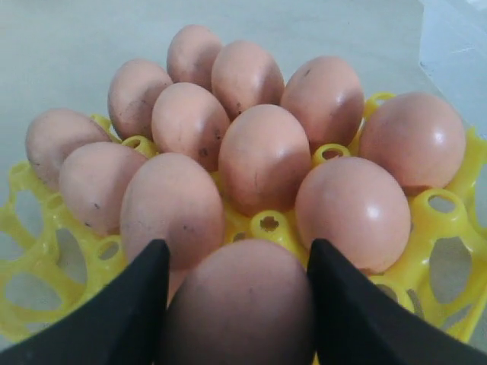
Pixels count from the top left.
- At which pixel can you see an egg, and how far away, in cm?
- column 240, row 315, 8.9 cm
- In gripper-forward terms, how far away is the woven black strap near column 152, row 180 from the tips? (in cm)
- I don't see the woven black strap anywhere in the frame.
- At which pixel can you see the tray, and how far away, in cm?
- column 256, row 220, 15.4 cm
